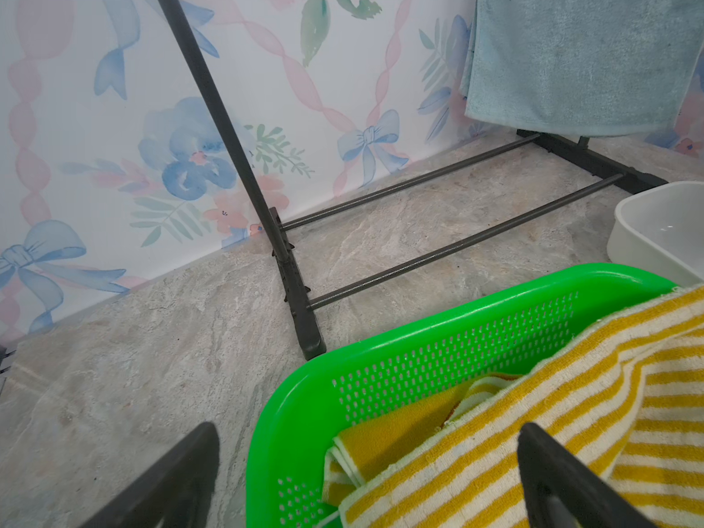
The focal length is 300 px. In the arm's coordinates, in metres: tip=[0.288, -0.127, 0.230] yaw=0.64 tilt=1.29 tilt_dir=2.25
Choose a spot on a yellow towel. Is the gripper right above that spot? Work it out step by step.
Yellow towel: at (661, 395)
Going straight down, the gripper lands: below the image
Offset right in the image ≈ 0.204 m
Offset up in the image ≈ 0.069 m
Image right, in the arm's axes = (cos(yaw), sin(yaw)) = (cos(0.64), sin(0.64)) = (0.802, 0.597)
Image up, in the arm's axes = (-sin(yaw), cos(yaw)) = (-0.597, 0.802)
Move = offset right · image right + offset up · image up = 0.204 · (0.802, 0.597) + 0.069 · (-0.597, 0.802) = (0.122, 0.177) m
Target = tip + move = (0.288, -0.127) + (0.122, 0.177) = (0.410, 0.050) m
Length of the move = √(0.122² + 0.177²) = 0.215 m
Lined up (within 0.02 m)? 0.215 ≥ 0.02, so no
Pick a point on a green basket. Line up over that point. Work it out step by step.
Green basket: at (508, 329)
Going straight down, the gripper lands: below the image
Offset right in the image ≈ 0.107 m
Offset up in the image ≈ 0.131 m
Image right, in the arm's axes = (cos(yaw), sin(yaw)) = (cos(0.64), sin(0.64)) = (0.802, 0.597)
Image up, in the arm's axes = (-sin(yaw), cos(yaw)) = (-0.597, 0.802)
Move = offset right · image right + offset up · image up = 0.107 · (0.802, 0.597) + 0.131 · (-0.597, 0.802) = (0.008, 0.169) m
Target = tip + move = (0.288, -0.127) + (0.008, 0.169) = (0.296, 0.042) m
Length of the move = √(0.008² + 0.169²) = 0.169 m
Already lined up (within 0.02 m)? 0.169 ≥ 0.02, so no
